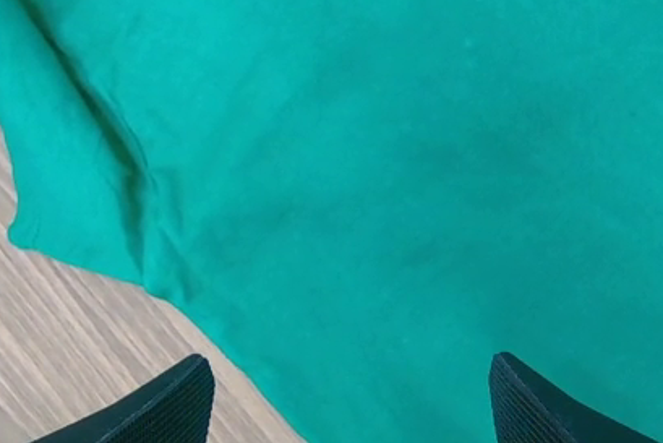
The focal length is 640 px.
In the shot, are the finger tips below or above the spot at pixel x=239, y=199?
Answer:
Below.
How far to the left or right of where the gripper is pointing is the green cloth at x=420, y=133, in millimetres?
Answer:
Right by 23 millimetres.
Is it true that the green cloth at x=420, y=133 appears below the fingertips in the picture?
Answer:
No.
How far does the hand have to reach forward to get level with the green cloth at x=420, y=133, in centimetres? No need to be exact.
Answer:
About 10 centimetres.
